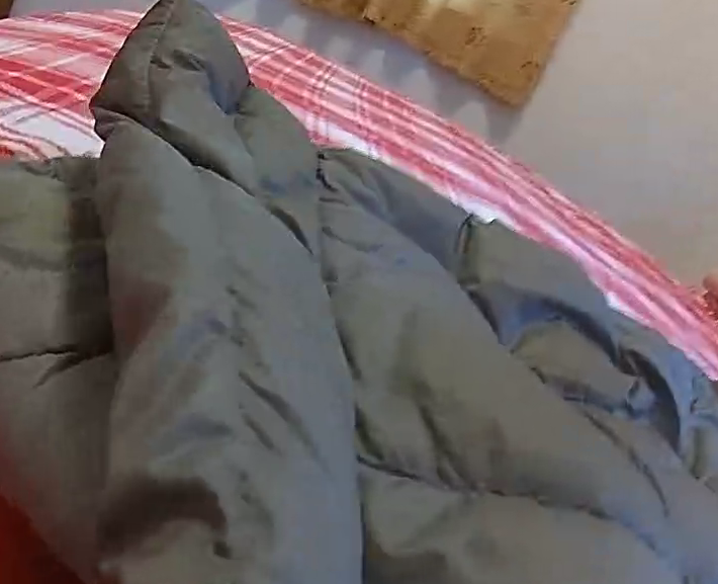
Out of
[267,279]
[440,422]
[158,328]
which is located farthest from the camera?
[440,422]

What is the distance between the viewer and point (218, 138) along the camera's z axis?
6.59 inches

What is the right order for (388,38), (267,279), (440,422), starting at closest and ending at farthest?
(267,279) < (440,422) < (388,38)

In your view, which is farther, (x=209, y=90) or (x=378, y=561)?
(x=209, y=90)

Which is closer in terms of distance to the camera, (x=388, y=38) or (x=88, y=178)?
(x=88, y=178)

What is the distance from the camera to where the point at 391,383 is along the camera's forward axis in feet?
0.53

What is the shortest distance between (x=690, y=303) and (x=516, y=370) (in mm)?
1215

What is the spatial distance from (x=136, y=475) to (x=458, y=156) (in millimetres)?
880

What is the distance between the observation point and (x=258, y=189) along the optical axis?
17.0cm

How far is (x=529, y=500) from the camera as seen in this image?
0.484 feet

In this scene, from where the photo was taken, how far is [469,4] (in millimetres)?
2005

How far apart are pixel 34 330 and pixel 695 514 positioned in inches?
9.21

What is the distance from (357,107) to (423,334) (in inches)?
28.60

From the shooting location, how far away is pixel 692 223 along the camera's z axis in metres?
2.29

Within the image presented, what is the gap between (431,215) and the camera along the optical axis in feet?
0.81

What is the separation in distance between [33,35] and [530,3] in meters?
1.92

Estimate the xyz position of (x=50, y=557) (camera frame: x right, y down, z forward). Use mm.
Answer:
(-71, 60, 121)

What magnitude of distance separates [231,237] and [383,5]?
211.7 cm

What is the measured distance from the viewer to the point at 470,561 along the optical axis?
0.409 feet

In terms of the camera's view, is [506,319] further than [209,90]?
Yes

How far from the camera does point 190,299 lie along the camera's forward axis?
0.12m

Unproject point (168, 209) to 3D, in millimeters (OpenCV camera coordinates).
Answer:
(-41, -20, 134)

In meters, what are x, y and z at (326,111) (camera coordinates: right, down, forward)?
(-0.031, -0.211, 0.704)
